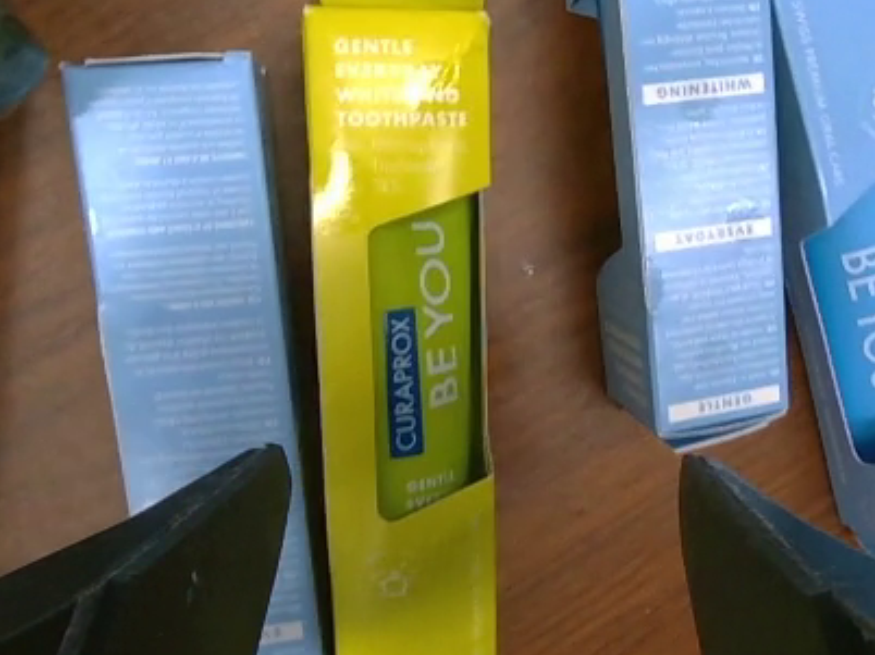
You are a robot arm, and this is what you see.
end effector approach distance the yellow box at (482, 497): 0.015 meters
